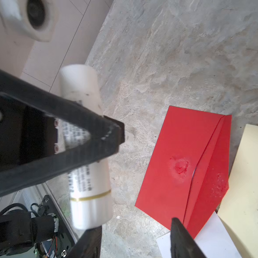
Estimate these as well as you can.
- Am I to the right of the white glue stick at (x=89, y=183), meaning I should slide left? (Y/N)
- Y
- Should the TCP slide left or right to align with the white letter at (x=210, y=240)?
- Right
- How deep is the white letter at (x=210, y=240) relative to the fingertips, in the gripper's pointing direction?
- 0.084 m
